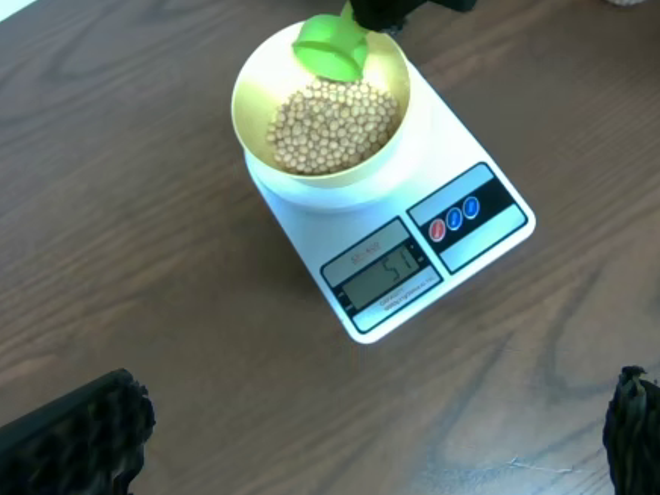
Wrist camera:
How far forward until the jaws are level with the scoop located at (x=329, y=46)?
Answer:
0.234 metres
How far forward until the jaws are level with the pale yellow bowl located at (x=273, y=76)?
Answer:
0.289 metres
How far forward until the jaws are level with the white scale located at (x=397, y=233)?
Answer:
0.237 metres
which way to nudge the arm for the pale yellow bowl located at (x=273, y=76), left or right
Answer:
left
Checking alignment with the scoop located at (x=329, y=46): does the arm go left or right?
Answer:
left
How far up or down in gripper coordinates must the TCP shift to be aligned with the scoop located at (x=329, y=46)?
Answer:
0.045 metres up
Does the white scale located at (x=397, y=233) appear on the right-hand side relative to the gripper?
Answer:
yes
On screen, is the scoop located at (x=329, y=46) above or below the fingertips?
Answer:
above
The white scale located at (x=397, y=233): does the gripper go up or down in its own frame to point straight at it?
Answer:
down
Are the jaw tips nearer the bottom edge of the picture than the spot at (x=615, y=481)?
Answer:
no
